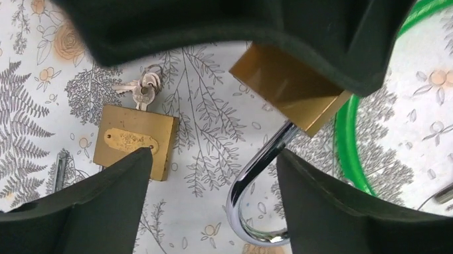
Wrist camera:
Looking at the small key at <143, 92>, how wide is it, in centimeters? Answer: 1.8
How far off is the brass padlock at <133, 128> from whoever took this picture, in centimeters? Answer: 22.0
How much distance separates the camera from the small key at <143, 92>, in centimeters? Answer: 23.2
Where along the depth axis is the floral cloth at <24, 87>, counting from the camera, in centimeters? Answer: 27.8
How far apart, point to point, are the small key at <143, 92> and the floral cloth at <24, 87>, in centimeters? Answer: 13.9
